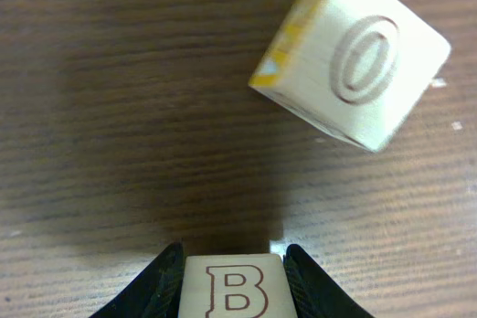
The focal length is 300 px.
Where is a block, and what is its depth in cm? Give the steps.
Pixel: (235, 287)
Edge pixels: (183, 286), (288, 286)
Apparent span = 288 − 183 = 105 px
True span ≈ 2.8 cm
Distance from the camera = focal length × true span ÷ apparent span = 300 × 2.8 ÷ 105 = 8.0 cm
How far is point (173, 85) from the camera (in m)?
0.087
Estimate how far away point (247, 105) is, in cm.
9.1
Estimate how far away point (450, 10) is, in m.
0.092
